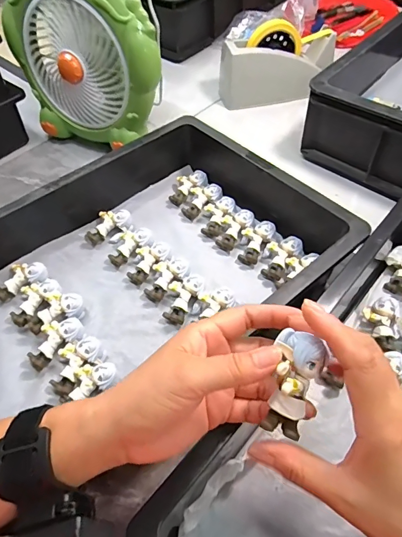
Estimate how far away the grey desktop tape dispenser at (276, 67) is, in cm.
70.4
